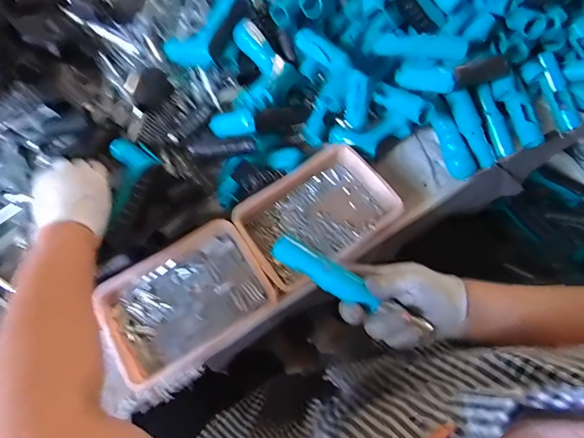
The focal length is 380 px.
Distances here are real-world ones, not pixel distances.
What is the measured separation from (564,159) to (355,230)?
630 millimetres

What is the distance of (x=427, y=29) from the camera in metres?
0.548

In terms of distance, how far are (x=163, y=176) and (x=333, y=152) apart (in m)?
0.245

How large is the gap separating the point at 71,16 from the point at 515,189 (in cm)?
72.3

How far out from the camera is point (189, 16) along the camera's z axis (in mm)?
612

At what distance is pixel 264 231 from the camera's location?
535 mm

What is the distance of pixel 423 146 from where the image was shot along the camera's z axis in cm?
59.1

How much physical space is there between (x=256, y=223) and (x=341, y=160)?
0.158 m

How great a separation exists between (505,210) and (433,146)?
0.314 m

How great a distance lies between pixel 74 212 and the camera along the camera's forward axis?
423 mm

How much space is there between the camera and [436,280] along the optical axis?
1.275ft

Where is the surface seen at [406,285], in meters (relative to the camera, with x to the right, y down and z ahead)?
(0.114, 0.066, 0.375)

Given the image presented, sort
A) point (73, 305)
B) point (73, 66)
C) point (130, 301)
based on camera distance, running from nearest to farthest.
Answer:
point (73, 305), point (130, 301), point (73, 66)

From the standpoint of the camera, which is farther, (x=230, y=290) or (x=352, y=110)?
(x=352, y=110)

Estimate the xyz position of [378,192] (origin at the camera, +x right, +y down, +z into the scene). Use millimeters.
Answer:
(122, -38, 528)

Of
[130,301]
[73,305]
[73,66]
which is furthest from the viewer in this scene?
[73,66]

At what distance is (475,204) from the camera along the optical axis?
58.2cm

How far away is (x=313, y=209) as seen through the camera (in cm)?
54.6

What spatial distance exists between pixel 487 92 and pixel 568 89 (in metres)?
0.148

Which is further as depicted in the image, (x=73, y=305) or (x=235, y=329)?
(x=235, y=329)

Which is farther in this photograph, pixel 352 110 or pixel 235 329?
pixel 352 110

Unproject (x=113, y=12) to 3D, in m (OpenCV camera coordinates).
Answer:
(-0.265, -0.307, 0.556)

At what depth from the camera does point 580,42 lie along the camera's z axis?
56.2 centimetres
